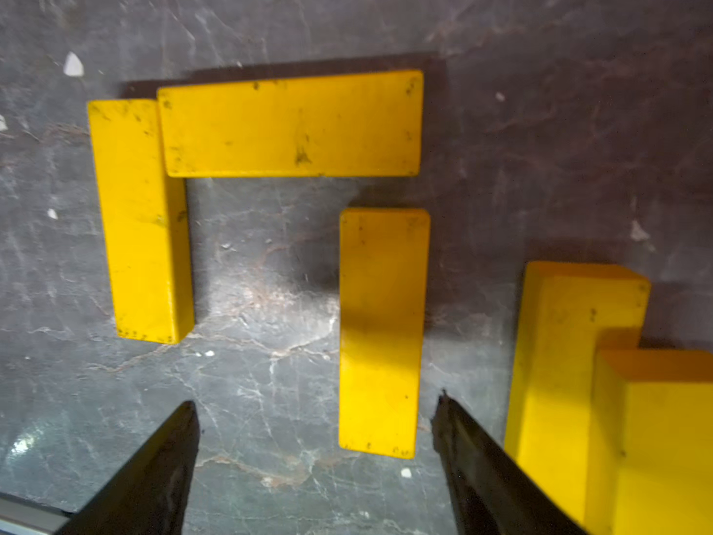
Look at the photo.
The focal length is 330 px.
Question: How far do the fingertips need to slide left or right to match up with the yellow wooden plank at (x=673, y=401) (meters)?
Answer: Close to 0.099m right.

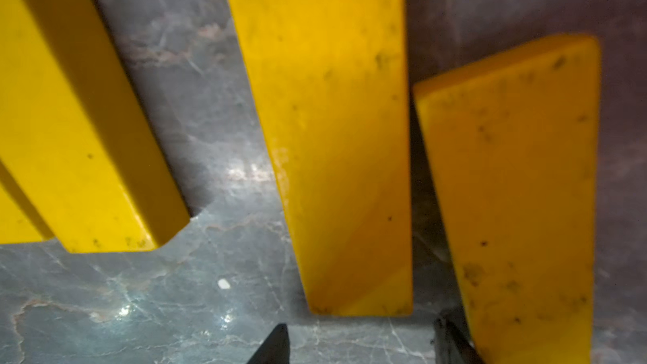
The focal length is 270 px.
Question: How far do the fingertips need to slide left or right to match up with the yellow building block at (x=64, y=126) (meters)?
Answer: Close to 0.066m left.

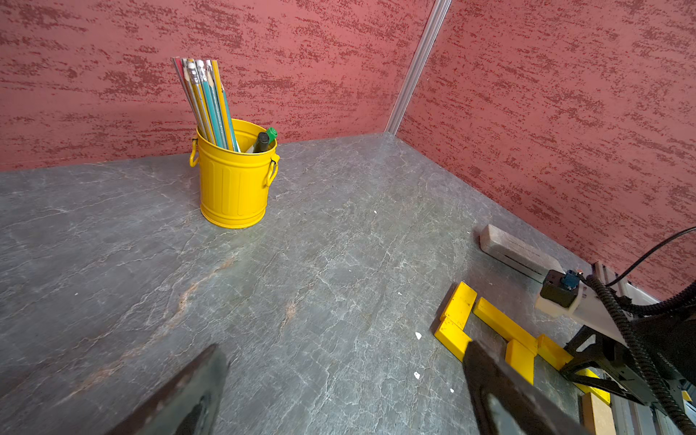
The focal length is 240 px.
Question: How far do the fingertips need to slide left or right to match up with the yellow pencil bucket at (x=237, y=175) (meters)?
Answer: Close to 0.135m left.

